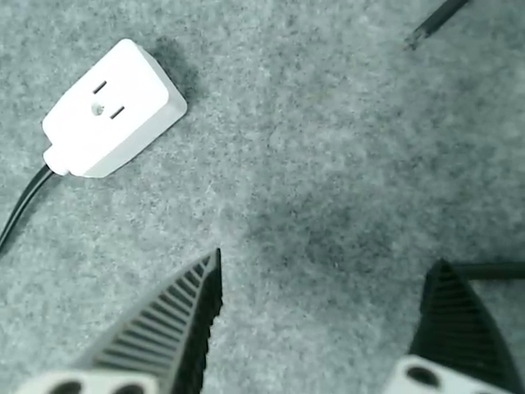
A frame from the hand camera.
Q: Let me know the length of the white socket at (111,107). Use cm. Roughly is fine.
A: Roughly 5 cm.
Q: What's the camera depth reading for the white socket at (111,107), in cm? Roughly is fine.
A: Roughly 11 cm.
